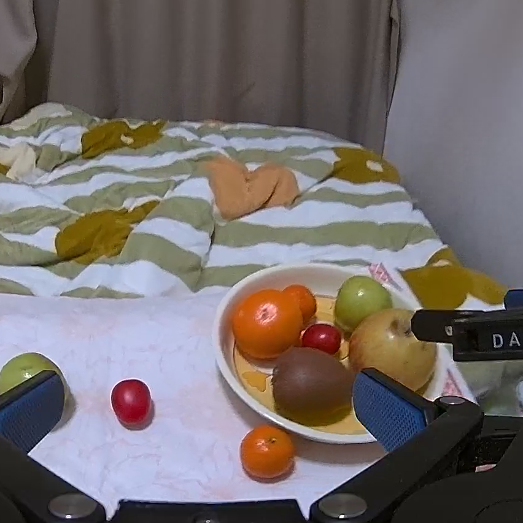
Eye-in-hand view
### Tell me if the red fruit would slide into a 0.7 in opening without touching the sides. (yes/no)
No.

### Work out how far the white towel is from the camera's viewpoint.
15.3 in.

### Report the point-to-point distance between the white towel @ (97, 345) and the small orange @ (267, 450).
7.0 in.

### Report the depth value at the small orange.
11.3 in.

